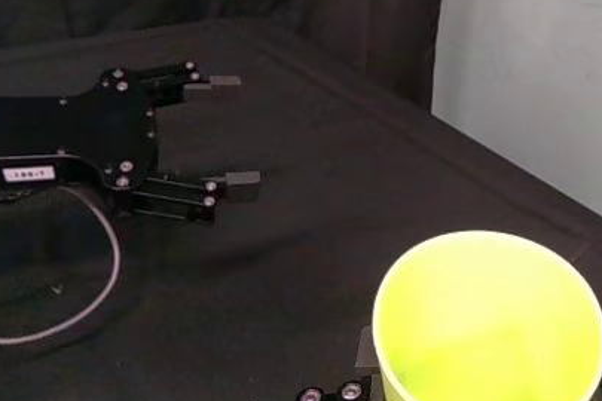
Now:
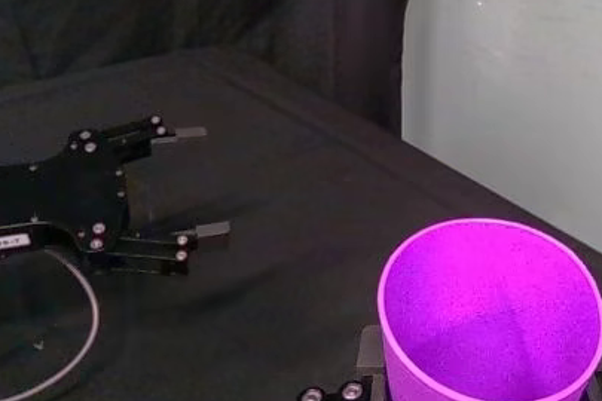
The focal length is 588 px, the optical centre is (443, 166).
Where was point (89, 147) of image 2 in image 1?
[121, 86]
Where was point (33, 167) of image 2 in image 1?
[63, 100]
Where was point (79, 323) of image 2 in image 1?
[99, 270]
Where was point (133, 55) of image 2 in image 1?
[167, 20]
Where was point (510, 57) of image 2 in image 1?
[548, 44]
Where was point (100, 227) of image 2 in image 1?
[127, 166]
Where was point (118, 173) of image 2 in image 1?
[149, 113]
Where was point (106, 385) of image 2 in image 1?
[122, 334]
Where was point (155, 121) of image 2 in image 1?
[189, 66]
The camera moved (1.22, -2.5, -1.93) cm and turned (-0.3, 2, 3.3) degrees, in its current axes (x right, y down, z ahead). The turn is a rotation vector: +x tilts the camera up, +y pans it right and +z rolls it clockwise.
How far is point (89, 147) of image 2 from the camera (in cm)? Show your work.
Same point in image 1: (121, 86)
Lens distortion: small
Corrected for the turn = (121, 86) rotated by (0.3, -2, -3.3) degrees = (89, 101)
Parallax in y = 101 - 147 = -46 px
Pixels from centre = 101 - 166 = -65 px
Depth = (focal length * move down - pixels from centre * move ahead) / parallax = (588 * (-2.5) - (-65) * (-1.93)) / (-46) = (-1470 - 125.45) / (-46) = -1595.45 / (-46) = 34.7 cm
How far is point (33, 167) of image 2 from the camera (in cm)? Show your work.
Same point in image 1: (63, 100)
Lens distortion: small
Corrected for the turn = (63, 100) rotated by (0.3, -2, -3.3) degrees = (30, 118)
Parallax in y = 118 - 167 = -49 px
Pixels from centre = 118 - 166 = -48 px
Depth = (focal length * move down - pixels from centre * move ahead) / parallax = (588 * (-2.5) - (-48) * (-1.93)) / (-49) = (-1470 - 92.64) / (-49) = -1562.64 / (-49) = 31.9 cm
